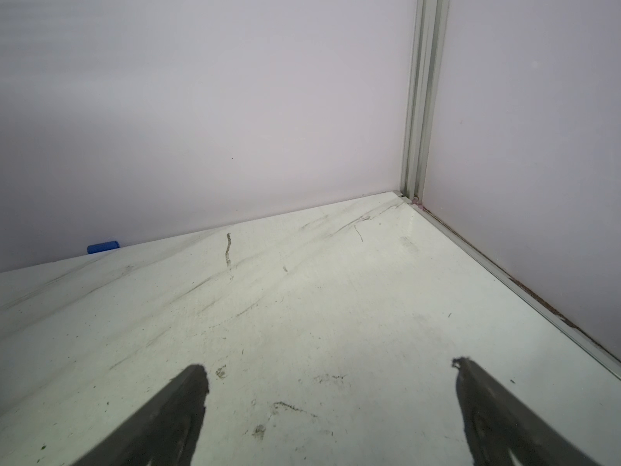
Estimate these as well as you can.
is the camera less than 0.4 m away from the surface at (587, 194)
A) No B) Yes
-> B
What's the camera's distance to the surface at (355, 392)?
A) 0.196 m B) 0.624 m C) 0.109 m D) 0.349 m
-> A
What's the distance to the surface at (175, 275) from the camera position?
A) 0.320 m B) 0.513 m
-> A
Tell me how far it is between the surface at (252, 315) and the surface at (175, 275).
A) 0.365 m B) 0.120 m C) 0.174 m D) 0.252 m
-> B
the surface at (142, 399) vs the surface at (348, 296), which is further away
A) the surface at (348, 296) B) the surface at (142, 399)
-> A
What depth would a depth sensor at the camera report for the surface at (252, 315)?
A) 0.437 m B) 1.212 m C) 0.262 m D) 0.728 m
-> C
